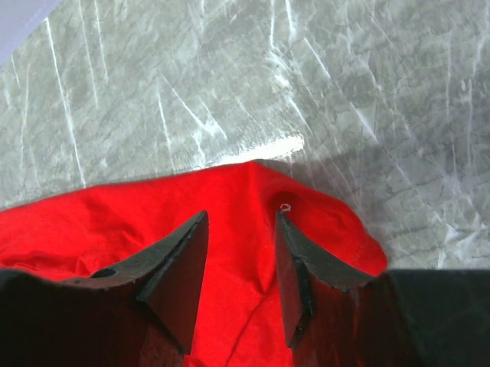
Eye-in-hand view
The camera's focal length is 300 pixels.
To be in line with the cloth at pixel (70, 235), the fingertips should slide 6.9 inches to the left.
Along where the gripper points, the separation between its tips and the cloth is 2.6 inches.
